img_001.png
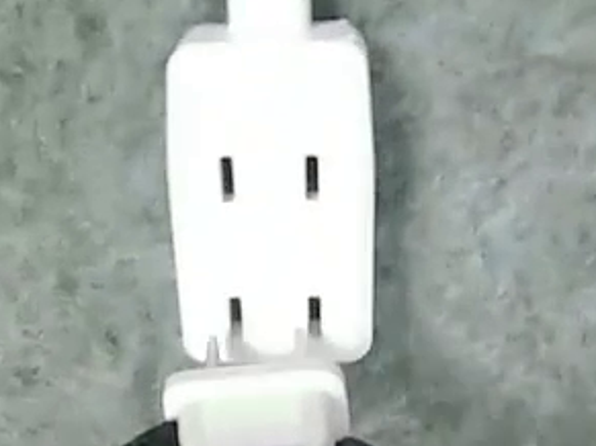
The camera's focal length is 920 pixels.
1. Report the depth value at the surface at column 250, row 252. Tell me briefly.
Its depth is about 13.7 centimeters.
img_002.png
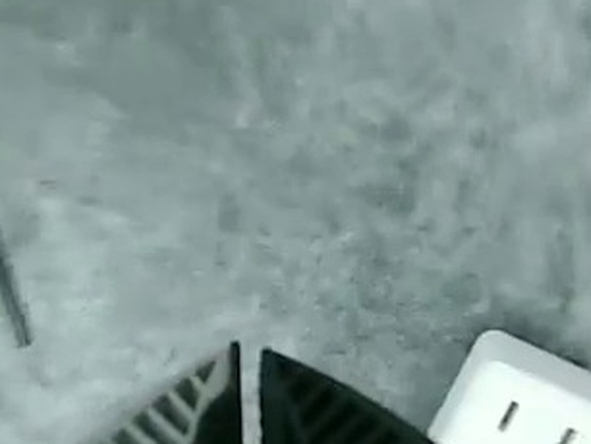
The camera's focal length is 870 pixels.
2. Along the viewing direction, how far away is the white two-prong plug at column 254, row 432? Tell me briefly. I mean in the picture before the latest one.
Its depth is about 12.2 centimeters.
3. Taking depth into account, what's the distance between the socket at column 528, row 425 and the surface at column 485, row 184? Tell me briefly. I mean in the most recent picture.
Close to 4.7 centimeters.
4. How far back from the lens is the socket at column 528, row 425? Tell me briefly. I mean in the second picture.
Roughly 16.4 centimeters from the viewpoint.
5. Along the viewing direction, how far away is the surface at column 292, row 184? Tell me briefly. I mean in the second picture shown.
17.5 centimeters.
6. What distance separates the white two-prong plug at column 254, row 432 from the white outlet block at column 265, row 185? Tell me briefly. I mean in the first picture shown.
Roughly 3.6 centimeters in a straight line.
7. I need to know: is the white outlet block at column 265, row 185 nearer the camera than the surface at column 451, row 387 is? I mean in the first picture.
yes
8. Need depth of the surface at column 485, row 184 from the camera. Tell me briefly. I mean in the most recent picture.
It's 16.9 centimeters away.
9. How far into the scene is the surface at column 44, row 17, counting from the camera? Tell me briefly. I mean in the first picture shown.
Somewhere near 14.6 centimeters.
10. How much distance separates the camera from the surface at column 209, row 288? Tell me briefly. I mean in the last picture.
The depth is 18.6 centimeters.
